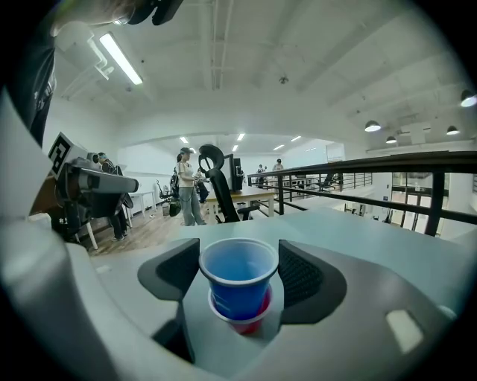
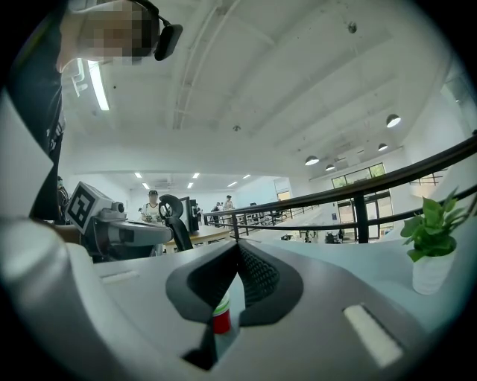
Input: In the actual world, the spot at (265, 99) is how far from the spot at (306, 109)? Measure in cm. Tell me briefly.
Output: Approximately 144cm.
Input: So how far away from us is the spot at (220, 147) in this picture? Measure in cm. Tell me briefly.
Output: Approximately 348cm.
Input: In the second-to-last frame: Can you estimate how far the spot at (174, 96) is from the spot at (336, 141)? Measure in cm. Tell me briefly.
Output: Just about 557cm.
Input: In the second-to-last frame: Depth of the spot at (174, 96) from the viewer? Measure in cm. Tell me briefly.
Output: Approximately 228cm.
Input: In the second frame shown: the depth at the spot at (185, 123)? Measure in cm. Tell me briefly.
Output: It's 283cm away.
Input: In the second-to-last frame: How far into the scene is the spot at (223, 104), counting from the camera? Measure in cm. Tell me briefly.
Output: It's roughly 257cm from the lens.
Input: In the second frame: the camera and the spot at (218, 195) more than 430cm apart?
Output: yes
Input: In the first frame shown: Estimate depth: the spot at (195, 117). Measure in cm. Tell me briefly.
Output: Looks like 252cm.
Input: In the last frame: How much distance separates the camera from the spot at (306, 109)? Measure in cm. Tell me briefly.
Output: Close to 286cm.
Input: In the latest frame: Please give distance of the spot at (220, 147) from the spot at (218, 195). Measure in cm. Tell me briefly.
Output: Straight line: 276cm.
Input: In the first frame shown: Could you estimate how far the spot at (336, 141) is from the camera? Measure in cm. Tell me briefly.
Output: Around 335cm.
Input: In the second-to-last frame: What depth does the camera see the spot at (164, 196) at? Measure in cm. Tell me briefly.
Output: It's about 467cm away.
